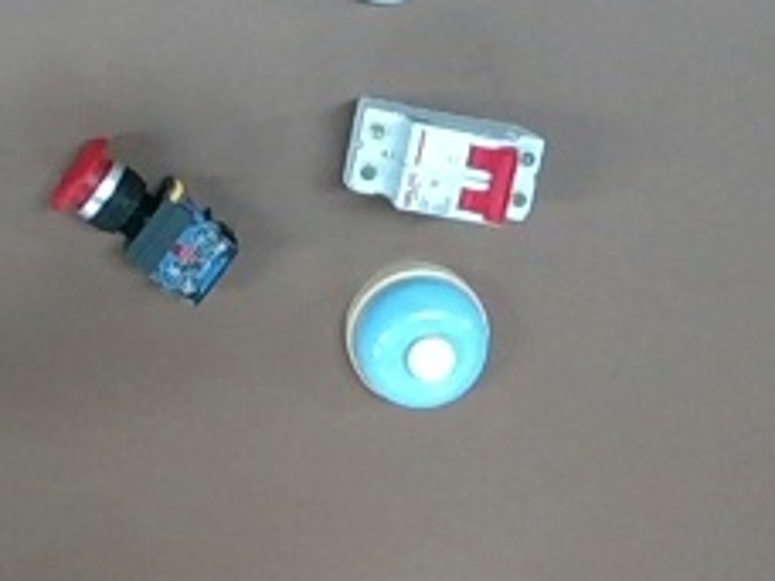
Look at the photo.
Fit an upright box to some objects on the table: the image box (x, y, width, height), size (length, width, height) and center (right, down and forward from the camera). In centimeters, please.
- small toy figure: [343, 99, 201, 125], [8.0, 4.0, 6.7], [2.3, -5.7, 55.7] cm
- blue round cap: [347, 265, 142, 143], [5.7, 5.5, 4.0], [1.2, 1.9, 59.1] cm

